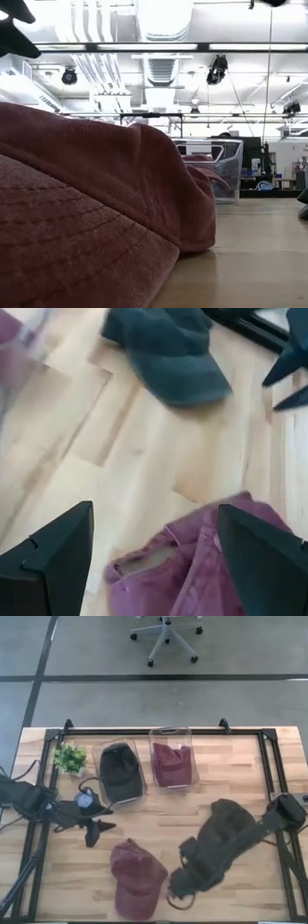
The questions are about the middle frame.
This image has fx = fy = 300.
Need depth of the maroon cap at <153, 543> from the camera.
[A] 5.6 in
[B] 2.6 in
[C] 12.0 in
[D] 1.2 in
[C]
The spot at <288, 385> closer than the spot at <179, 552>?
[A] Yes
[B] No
[B]
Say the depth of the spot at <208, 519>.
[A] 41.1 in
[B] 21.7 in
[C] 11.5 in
[C]
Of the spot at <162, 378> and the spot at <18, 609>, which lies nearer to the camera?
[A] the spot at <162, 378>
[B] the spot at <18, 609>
[B]
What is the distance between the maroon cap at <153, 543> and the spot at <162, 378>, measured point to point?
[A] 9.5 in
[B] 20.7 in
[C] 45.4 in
[A]
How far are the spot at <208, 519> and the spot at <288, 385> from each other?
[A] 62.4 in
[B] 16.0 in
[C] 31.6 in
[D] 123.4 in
[B]
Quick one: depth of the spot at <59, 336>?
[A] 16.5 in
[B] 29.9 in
[A]
